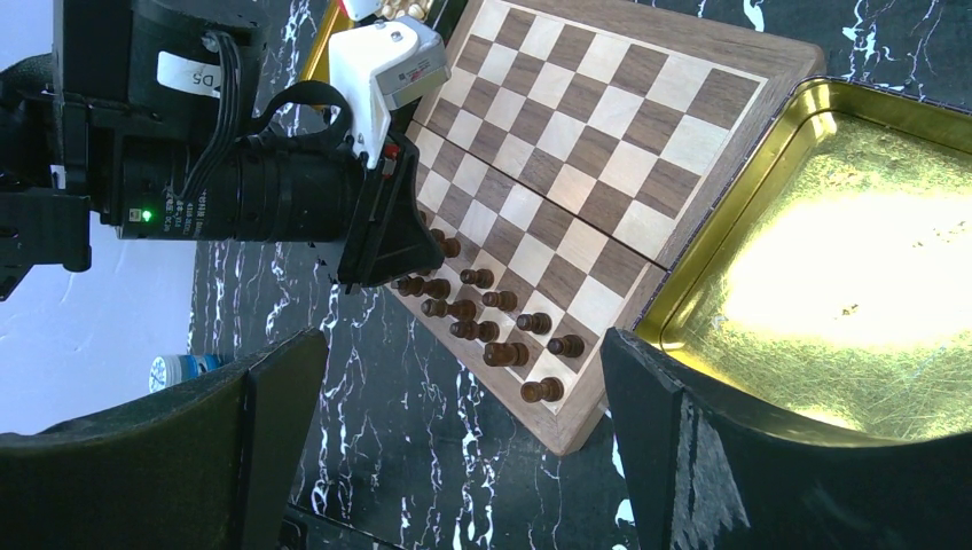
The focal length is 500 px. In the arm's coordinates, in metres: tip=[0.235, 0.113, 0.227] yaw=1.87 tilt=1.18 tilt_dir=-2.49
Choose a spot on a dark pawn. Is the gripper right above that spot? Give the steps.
Dark pawn: at (565, 346)
Where the gripper would land: (686, 352)
Offset right in the picture ≈ -0.062 m
Offset up in the picture ≈ 0.005 m
Picture right, in the arm's axes = (cos(yaw), sin(yaw)) = (cos(1.87), sin(1.87)) = (-0.295, 0.956)
Picture up, in the arm's axes = (-sin(yaw), cos(yaw)) = (-0.956, -0.295)
Move = offset right × picture right + offset up × picture up = -0.062 × (-0.295, 0.956) + 0.005 × (-0.956, -0.295) = (0.014, -0.061) m
New position = tip + move = (0.235, 0.113) + (0.014, -0.061) = (0.249, 0.052) m
Length of the move = √(0.014² + (-0.061)²) = 0.063 m
Lined up (within 0.02 m)? 0.063 ≥ 0.02, so no
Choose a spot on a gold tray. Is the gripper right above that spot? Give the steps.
Gold tray: at (812, 306)
Where the gripper would land: (686, 352)
Offset right in the picture ≈ 0.070 m
Offset up in the picture ≈ 0.023 m
Picture right, in the arm's axes = (cos(yaw), sin(yaw)) = (cos(1.87), sin(1.87)) = (-0.295, 0.956)
Picture up, in the arm's axes = (-sin(yaw), cos(yaw)) = (-0.956, -0.295)
Move = offset right × picture right + offset up × picture up = 0.070 × (-0.295, 0.956) + 0.023 × (-0.956, -0.295) = (-0.043, 0.060) m
New position = tip + move = (0.235, 0.113) + (-0.043, 0.060) = (0.192, 0.173) m
Length of the move = √((-0.043)² + 0.060²) = 0.074 m
Lined up (within 0.02 m)? 0.074 ≥ 0.02, so no
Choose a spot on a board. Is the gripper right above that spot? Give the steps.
Board: at (585, 131)
Where the gripper would land: (686, 352)
Offset right in the picture ≈ -0.049 m
Offset up in the picture ≈ 0.154 m
Picture right, in the arm's axes = (cos(yaw), sin(yaw)) = (cos(1.87), sin(1.87)) = (-0.295, 0.956)
Picture up, in the arm's axes = (-sin(yaw), cos(yaw)) = (-0.956, -0.295)
Move = offset right × picture right + offset up × picture up = -0.049 × (-0.295, 0.956) + 0.154 × (-0.956, -0.295) = (-0.133, -0.092) m
New position = tip + move = (0.235, 0.113) + (-0.133, -0.092) = (0.102, 0.021) m
Length of the move = √((-0.133)² + (-0.092)²) = 0.162 m
Lined up (within 0.02 m)? 0.162 ≥ 0.02, so no
